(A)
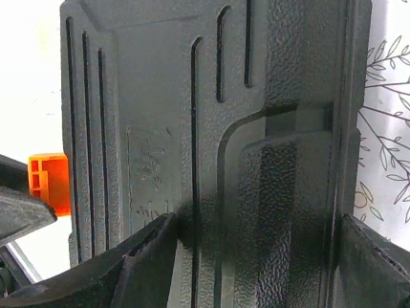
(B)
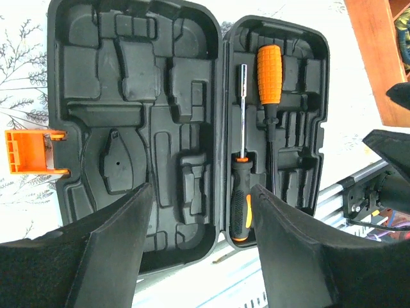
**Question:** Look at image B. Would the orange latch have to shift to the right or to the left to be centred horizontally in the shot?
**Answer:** right

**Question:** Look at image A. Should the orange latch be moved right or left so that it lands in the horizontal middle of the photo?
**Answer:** right

